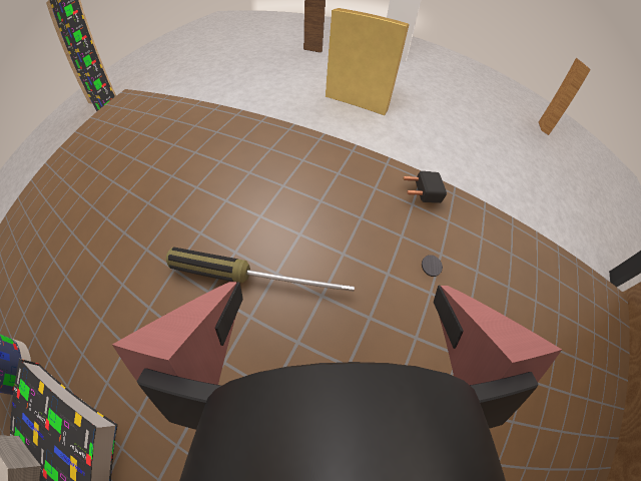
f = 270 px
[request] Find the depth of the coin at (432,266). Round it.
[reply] Approx. 22cm.
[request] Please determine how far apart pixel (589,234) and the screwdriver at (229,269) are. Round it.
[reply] Approx. 266cm.
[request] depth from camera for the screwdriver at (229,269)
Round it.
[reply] Approx. 19cm.
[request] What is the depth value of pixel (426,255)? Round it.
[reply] Approx. 23cm.
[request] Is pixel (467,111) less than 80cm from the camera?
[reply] No.
